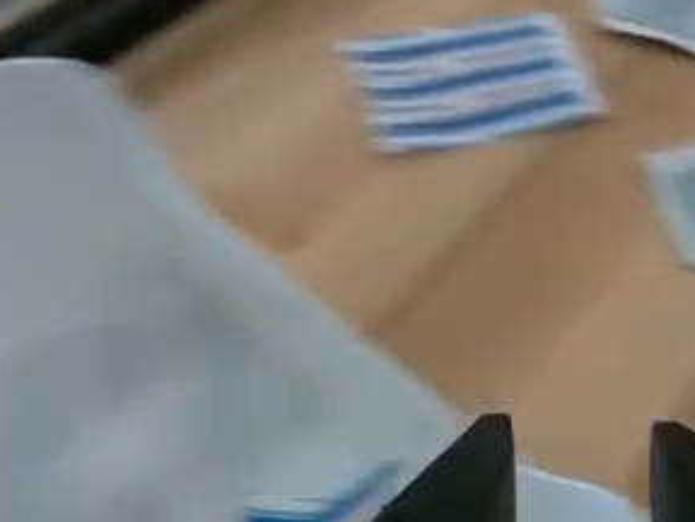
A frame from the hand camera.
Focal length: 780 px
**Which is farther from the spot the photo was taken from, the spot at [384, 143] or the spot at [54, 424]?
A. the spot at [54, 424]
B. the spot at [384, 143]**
B

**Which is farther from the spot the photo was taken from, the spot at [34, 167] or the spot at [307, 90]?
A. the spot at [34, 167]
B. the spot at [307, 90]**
B

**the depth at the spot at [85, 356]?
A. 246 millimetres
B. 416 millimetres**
A

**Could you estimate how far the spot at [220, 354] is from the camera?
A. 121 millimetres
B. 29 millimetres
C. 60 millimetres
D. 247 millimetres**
D

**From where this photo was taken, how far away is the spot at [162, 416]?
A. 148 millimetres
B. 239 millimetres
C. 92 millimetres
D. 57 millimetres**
B

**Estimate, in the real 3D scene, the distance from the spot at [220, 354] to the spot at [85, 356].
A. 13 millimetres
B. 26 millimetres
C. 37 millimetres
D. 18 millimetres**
C

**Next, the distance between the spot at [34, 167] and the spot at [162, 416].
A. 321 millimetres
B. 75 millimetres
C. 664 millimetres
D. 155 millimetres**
B

